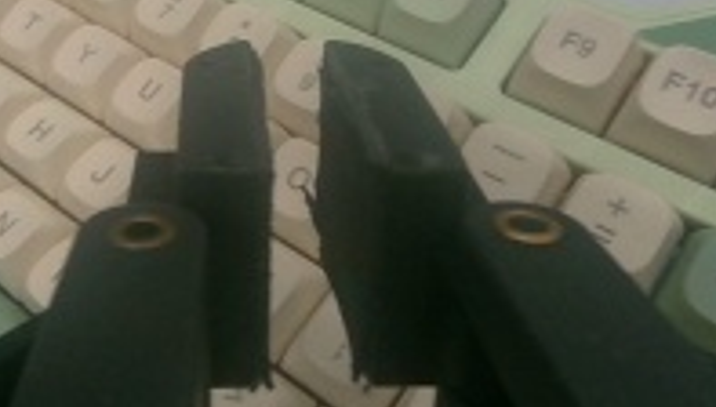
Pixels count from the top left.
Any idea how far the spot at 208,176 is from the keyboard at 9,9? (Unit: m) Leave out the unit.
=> 0.124
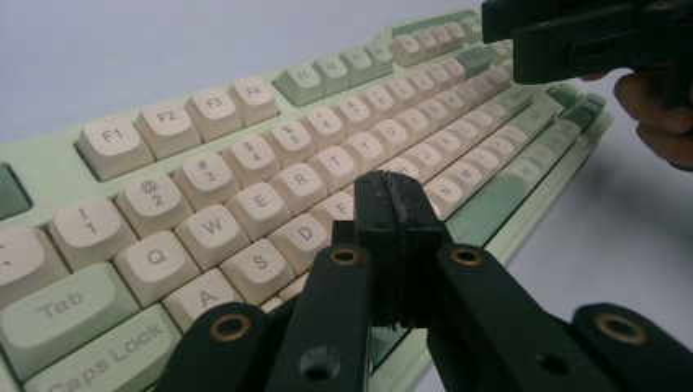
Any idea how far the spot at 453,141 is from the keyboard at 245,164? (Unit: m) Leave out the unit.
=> 0.105
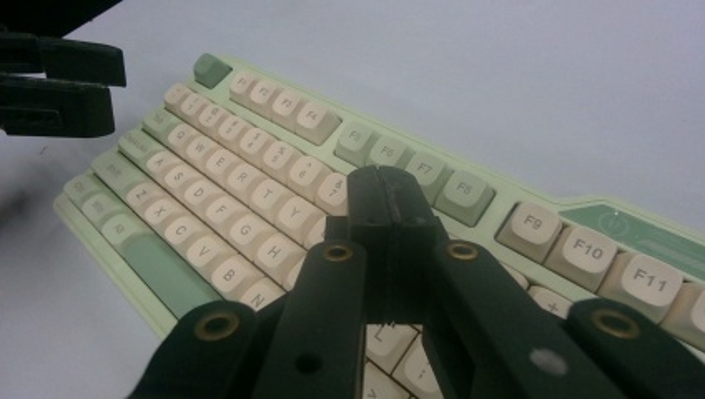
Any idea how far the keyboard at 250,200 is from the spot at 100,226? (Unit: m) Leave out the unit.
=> 0.082
